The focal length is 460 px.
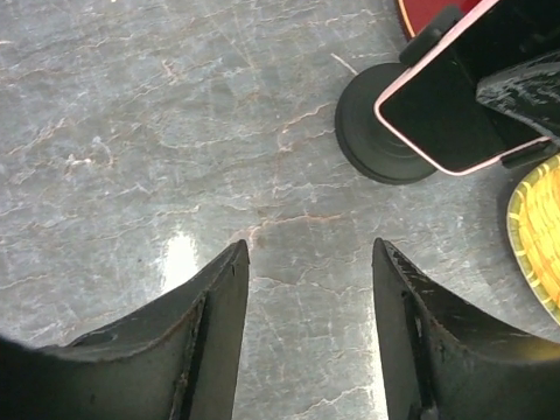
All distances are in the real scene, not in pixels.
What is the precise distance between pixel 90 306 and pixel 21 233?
8.0 centimetres

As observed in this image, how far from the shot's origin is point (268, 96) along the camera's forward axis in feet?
1.34

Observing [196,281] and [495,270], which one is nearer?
[196,281]

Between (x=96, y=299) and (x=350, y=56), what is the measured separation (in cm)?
30.4

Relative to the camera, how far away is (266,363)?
0.39 metres

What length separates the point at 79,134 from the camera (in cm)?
39.3

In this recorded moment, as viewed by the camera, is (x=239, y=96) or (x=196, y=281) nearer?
(x=196, y=281)

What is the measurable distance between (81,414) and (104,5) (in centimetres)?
42.8

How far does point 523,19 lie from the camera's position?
0.17 meters

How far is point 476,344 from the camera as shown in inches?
2.71

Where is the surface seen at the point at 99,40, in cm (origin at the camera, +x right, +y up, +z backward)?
(-15.6, 14.7, -40.2)

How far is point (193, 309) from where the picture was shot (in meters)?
0.09

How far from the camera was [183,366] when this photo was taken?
3.13 inches

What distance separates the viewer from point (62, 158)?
0.39 m

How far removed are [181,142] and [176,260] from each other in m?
0.10

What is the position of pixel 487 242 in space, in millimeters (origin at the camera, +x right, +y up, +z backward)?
(191, -30, -409)

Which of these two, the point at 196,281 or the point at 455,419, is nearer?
the point at 455,419

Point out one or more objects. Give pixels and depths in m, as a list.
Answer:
- dark screen [483,71]: 0.210 m
